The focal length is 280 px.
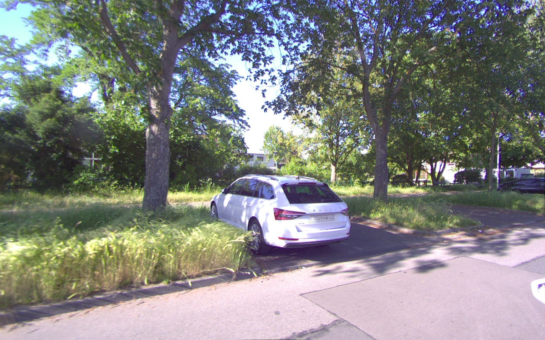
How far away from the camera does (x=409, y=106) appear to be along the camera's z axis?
398 inches

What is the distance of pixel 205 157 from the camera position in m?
15.9

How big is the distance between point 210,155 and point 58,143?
718 cm

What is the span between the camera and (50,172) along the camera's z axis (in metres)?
13.5

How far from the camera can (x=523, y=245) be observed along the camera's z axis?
20.9 feet

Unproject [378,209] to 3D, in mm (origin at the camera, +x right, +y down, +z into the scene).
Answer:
(3570, 1247, 9634)

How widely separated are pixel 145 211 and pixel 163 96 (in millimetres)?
2569

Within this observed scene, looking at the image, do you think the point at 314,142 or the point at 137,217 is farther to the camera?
the point at 314,142

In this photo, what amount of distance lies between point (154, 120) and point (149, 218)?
215 centimetres

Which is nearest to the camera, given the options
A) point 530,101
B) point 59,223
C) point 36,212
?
point 59,223

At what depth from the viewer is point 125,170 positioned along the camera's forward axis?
1439cm

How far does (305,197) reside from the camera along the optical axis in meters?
5.05

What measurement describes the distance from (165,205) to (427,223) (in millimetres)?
7248

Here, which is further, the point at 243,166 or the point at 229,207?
the point at 243,166

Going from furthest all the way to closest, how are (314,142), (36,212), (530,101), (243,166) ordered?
(314,142) > (243,166) > (530,101) > (36,212)

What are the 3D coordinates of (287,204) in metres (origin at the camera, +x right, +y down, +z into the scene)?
(0.23, 0.54, 4.82)

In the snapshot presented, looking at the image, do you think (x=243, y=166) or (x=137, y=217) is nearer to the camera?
(x=137, y=217)

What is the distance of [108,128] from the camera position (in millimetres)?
15350

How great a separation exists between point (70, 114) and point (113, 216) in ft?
30.9

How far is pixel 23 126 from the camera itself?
12679 millimetres

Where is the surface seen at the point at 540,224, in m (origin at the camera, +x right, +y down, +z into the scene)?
(8.50, 1.61, 8.93)

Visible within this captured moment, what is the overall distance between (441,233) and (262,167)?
1327cm

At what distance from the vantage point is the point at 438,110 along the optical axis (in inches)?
487
